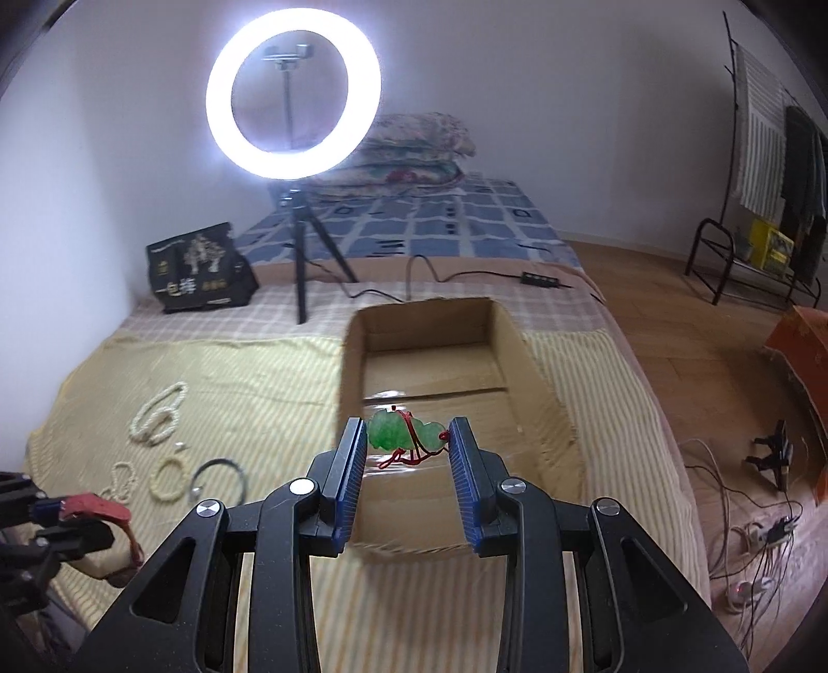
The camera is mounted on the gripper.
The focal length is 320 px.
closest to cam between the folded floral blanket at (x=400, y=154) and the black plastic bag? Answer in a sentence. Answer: The folded floral blanket at (x=400, y=154) and the black plastic bag differ in depth, and the closer of them is the black plastic bag.
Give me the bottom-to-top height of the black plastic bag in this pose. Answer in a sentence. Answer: As it sits, the black plastic bag is 5.1 inches tall.
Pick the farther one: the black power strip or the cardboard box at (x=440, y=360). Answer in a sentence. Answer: In terms of distance to the camera, between the black power strip and the cardboard box at (x=440, y=360) the larger belongs to the black power strip.
